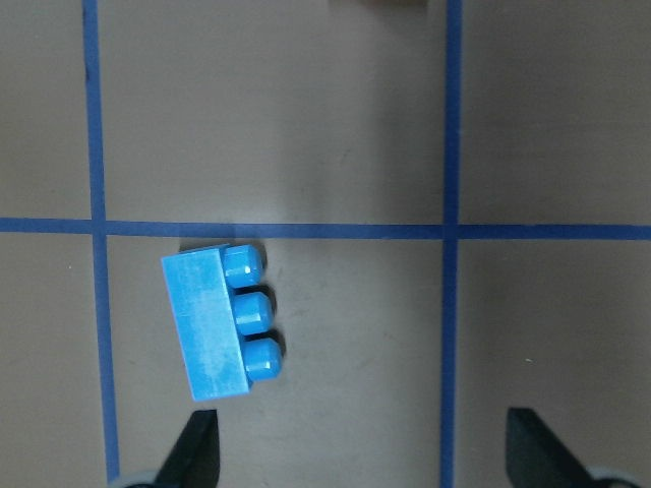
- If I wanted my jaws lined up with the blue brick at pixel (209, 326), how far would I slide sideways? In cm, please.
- 8.8 cm to the left.
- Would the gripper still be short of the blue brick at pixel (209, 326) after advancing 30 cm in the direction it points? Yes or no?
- No.
